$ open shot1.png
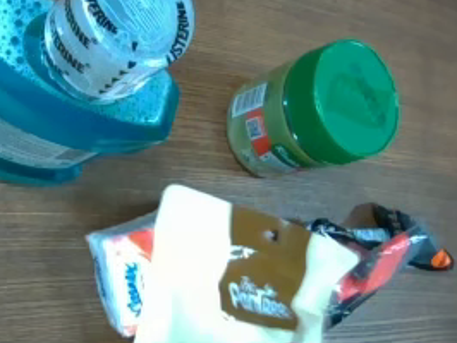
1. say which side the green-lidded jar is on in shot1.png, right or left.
right
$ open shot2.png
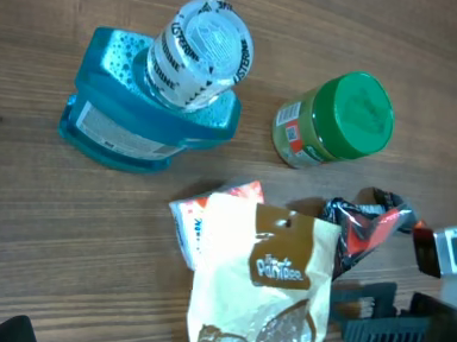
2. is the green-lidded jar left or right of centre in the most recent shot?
right
